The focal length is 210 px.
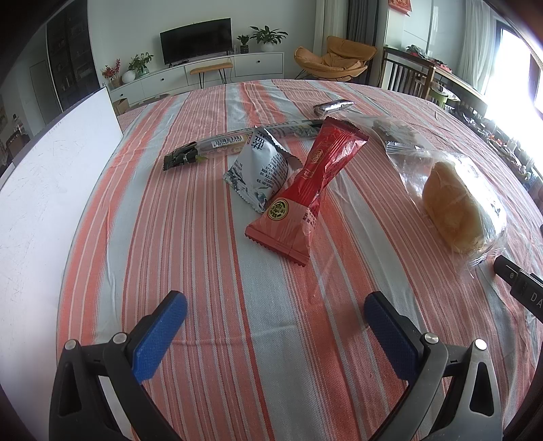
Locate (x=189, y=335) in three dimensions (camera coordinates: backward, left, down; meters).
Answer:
(-0.101, 0.048, 0.057)

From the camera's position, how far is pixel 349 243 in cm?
13.8

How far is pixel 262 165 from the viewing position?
140 millimetres

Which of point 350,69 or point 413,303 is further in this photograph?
point 350,69

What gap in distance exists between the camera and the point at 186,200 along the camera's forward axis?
161mm

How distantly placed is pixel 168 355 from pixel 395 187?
0.23 meters

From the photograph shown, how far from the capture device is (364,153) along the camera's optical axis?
8.19 inches

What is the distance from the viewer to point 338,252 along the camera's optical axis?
134 mm

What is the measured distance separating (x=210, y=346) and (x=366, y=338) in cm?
8.6

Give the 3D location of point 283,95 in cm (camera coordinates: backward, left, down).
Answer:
(-32.1, -1.5, -25.2)

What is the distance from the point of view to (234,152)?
0.659ft

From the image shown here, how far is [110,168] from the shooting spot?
0.20 m

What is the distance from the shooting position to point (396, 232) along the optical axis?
14.4 centimetres

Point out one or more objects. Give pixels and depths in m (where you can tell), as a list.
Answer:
- white board [51,190]
- bread roll [451,210]: 0.125 m
- red packet [305,193]: 0.130 m
- small silver wrapper [333,107]: 0.263 m
- long dark stick pack [238,139]: 0.198 m
- white pouch [258,170]: 0.141 m

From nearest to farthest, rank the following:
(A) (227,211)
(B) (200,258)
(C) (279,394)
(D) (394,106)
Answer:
(C) (279,394)
(B) (200,258)
(A) (227,211)
(D) (394,106)

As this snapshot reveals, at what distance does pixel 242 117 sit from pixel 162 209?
179mm

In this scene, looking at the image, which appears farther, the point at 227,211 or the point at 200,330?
the point at 227,211

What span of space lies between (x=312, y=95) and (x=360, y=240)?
32.9 cm
